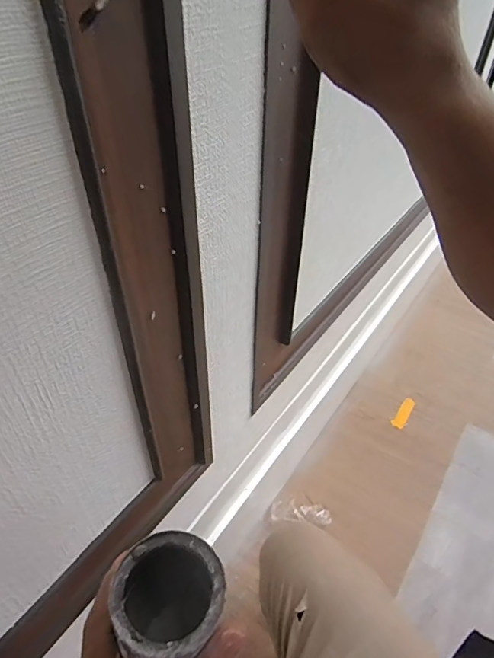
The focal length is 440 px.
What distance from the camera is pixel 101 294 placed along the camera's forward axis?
33.1cm

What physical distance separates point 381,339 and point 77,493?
1041 millimetres

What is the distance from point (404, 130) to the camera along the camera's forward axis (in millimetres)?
226

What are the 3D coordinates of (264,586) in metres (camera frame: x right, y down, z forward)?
(0.026, 0.395, 0.669)

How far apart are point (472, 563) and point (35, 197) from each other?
1046 mm

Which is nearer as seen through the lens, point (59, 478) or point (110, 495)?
point (59, 478)

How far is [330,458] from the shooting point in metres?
1.081

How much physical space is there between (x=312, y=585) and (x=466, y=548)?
505 mm

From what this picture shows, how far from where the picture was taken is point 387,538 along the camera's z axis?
0.939m

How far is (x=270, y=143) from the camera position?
1.414ft

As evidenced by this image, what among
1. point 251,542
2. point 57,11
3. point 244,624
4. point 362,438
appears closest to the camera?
point 57,11

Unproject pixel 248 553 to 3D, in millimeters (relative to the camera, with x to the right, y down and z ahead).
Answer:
(4, 463, 898)

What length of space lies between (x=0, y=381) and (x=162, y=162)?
19.6cm

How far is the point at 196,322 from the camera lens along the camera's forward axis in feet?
1.482

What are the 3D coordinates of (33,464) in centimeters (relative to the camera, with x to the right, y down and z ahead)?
(-16.8, 10.7, 34.2)

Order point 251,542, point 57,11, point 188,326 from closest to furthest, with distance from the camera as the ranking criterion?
point 57,11 < point 188,326 < point 251,542

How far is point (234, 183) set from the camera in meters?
0.414

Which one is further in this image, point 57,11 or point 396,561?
point 396,561

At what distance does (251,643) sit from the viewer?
80.4cm

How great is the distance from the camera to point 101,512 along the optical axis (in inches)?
17.99

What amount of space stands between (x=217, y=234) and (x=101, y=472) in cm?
26.2
